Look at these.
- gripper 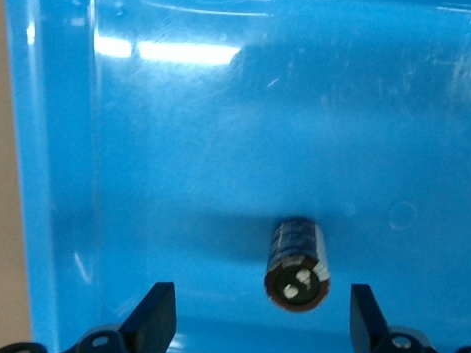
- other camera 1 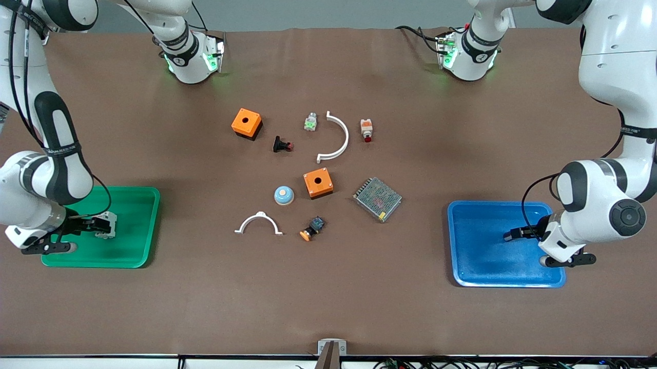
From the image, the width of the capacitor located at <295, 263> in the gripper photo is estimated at 2.8 cm.
